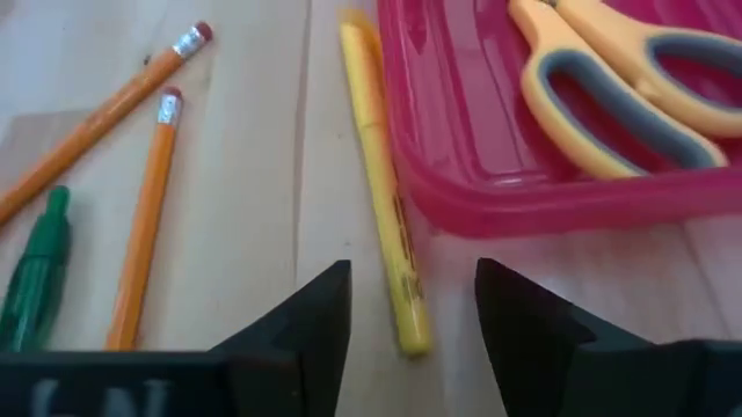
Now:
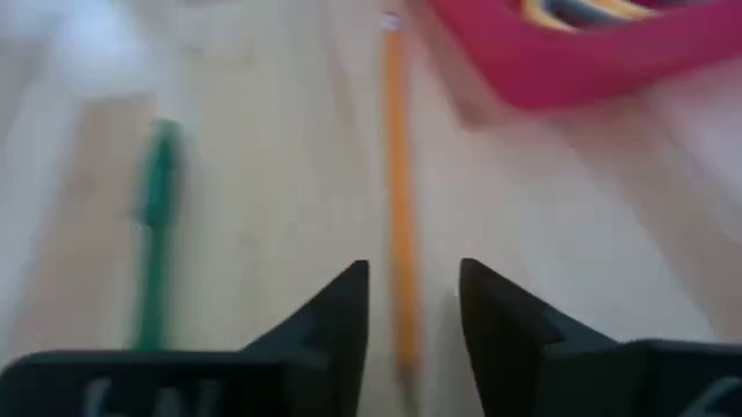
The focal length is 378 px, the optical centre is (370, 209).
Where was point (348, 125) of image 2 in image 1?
[296, 196]
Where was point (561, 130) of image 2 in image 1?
[564, 252]
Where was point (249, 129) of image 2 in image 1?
[184, 180]
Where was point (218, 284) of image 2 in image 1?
hidden
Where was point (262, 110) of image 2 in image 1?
[204, 155]
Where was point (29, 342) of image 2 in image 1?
out of view
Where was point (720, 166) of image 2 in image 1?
out of view
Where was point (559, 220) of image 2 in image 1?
hidden
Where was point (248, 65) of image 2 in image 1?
[205, 84]
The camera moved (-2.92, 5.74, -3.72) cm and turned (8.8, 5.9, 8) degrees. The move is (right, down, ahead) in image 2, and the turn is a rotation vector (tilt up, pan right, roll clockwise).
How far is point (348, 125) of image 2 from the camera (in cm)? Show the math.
In image 1: (296, 196)
Lens distortion: small
Corrected for the turn = (296, 196) rotated by (-8.8, -5.9, -8) degrees = (257, 268)
Parallax in y = 268 − 125 = 143 px
Pixels from centre = 268 − 209 = 59 px
Depth = (focal length × move down − pixels from centre × move ahead) ÷ parallax = (378 × 5.74 − 59 × (-3.72)) ÷ 143 = (2169.72 − (-219.48)) ÷ 143 = 2389.2 ÷ 143 = 16.7 cm
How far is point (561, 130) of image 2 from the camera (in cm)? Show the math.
In image 1: (564, 252)
Lens distortion: small
Corrected for the turn = (564, 252) rotated by (-8.8, -5.9, -8) degrees = (529, 284)
Parallax in y = 284 − 130 = 154 px
Pixels from centre = 284 − 209 = 75 px
Depth = (focal length × move down − pixels from centre × move ahead) ÷ parallax = (378 × 5.74 − 75 × (-3.72)) ÷ 154 = (2169.72 − (-279)) ÷ 154 = 2448.72 ÷ 154 = 15.9 cm
